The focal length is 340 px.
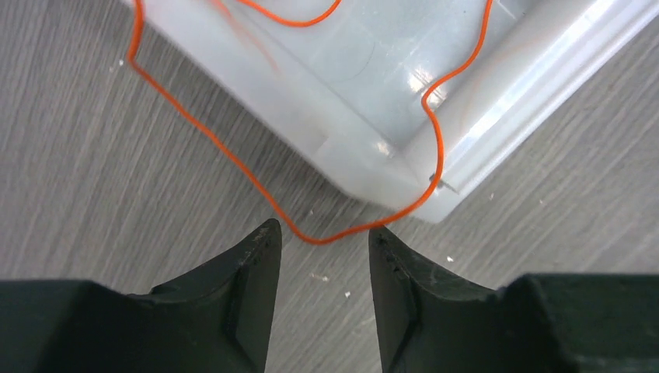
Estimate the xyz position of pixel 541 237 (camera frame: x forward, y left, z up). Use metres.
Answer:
(0.159, -0.101, -0.023)

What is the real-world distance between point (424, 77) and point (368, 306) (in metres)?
0.119

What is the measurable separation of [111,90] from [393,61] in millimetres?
138

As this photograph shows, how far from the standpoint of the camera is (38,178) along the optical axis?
0.184m

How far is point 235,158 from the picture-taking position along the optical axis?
166 mm

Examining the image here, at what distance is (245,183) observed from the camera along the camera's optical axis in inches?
6.66

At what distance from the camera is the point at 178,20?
0.078m

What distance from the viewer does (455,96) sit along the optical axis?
0.440 feet

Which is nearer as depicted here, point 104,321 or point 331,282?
point 104,321

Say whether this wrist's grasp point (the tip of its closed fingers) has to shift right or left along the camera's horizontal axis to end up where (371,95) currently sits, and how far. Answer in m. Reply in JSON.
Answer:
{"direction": "right", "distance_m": 0.021}

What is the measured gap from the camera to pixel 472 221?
161 mm

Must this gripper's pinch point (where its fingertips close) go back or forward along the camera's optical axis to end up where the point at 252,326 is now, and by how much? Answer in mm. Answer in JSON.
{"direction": "back", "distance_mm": 60}

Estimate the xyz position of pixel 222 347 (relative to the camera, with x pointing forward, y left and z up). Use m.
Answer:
(0.066, 0.021, -0.032)

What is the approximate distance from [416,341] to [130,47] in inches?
6.86

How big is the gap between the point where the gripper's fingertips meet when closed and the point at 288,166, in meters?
0.037

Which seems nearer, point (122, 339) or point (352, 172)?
point (122, 339)

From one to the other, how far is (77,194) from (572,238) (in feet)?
0.840

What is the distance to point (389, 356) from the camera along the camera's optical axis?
9.2 cm

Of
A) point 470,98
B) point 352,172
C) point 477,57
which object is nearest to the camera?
point 352,172

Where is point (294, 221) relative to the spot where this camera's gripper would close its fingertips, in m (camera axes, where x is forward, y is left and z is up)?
(0.022, 0.015, 0.001)

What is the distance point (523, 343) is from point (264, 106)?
0.223 feet

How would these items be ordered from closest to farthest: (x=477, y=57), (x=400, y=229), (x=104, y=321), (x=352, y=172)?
(x=104, y=321) < (x=352, y=172) < (x=477, y=57) < (x=400, y=229)

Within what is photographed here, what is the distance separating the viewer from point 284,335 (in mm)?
191

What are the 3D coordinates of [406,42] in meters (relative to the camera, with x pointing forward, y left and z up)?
(0.142, -0.033, 0.062)

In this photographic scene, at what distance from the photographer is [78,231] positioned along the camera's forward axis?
190 millimetres

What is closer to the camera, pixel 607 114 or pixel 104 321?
pixel 104 321

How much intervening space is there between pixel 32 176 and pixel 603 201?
291 mm
